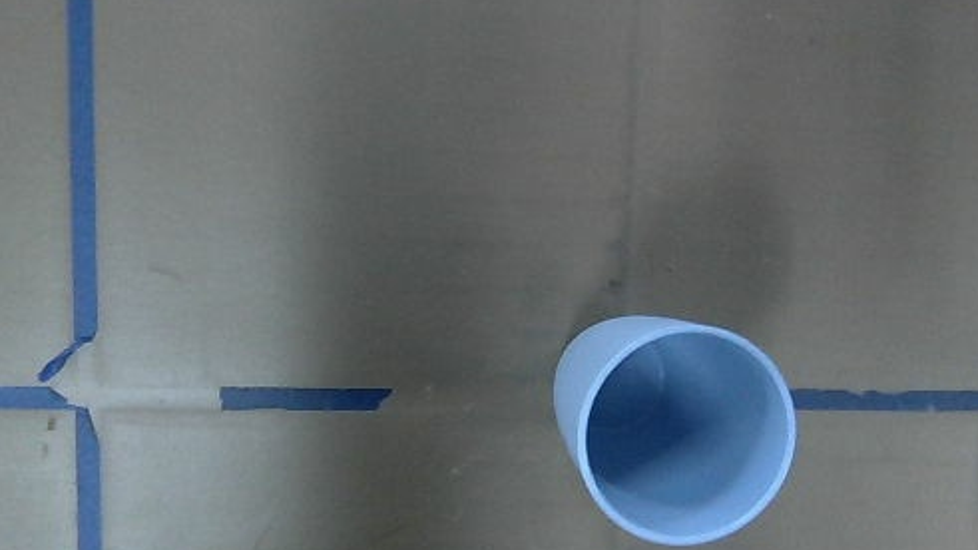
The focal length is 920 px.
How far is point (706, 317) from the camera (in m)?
0.43
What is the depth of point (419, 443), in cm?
41.9
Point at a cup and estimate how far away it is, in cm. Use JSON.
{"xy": [674, 409], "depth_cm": 42.1}
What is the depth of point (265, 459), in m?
0.41
